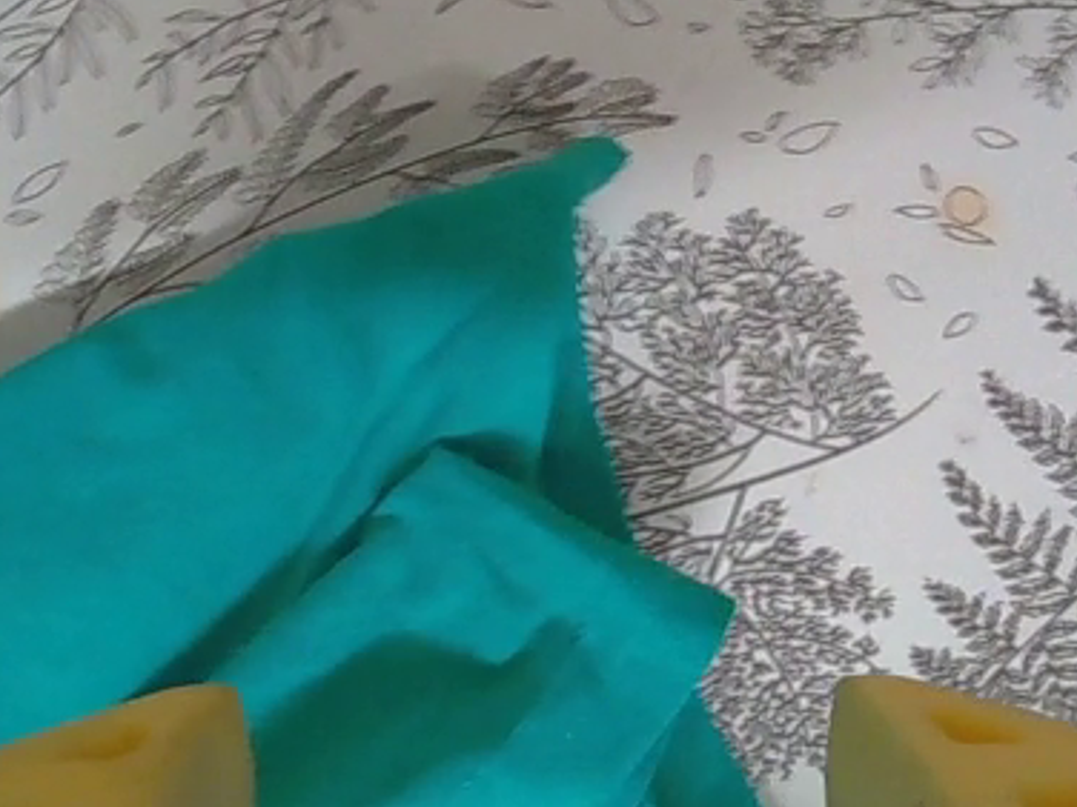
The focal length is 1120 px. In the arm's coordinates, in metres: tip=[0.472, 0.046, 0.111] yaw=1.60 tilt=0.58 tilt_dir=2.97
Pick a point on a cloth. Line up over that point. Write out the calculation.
Cloth: at (310, 482)
Where the gripper would land: (474, 616)
Gap right in the image ≈ -0.023 m
Gap up in the image ≈ 0.020 m
Image right, in the arm's axes = (cos(yaw), sin(yaw)) = (cos(1.60), sin(1.60)) = (-0.029, 1.000)
Image up, in the arm's axes = (-sin(yaw), cos(yaw)) = (-1.000, -0.029)
Move = gap right × image right + gap up × image up = -0.023 × (-0.029, 1.000) + 0.020 × (-1.000, -0.029) = (-0.019, -0.024) m
New position = tip + move = (0.472, 0.046) + (-0.019, -0.024) = (0.453, 0.022) m
Length of the move = √((-0.019)² + (-0.024)²) = 0.031 m
Lined up before moving (within 0.02 m)? 0.031 ≥ 0.02, so no
